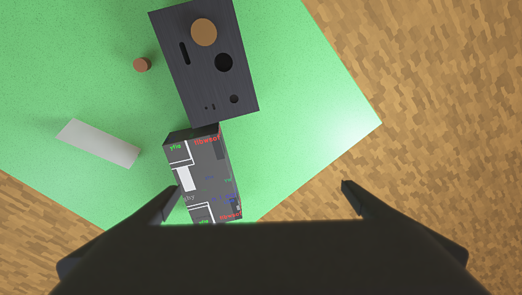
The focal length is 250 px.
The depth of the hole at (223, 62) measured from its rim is 0.058 metres.
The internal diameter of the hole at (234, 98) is 0.017 metres.
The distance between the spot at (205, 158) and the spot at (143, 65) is 0.204 metres.
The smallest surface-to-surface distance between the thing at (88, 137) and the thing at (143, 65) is 0.158 metres.
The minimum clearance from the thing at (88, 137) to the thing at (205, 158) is 0.071 metres.
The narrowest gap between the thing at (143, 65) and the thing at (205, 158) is 0.131 metres.
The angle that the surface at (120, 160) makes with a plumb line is 33°.
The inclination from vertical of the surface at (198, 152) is 90°.
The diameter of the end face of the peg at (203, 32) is 0.041 metres.
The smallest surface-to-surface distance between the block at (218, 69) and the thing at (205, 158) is 0.016 metres.
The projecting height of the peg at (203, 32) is 0.012 metres.
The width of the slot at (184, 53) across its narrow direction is 0.009 metres.
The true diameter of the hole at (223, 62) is 0.032 metres.
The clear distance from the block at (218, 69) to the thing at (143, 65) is 0.043 metres.
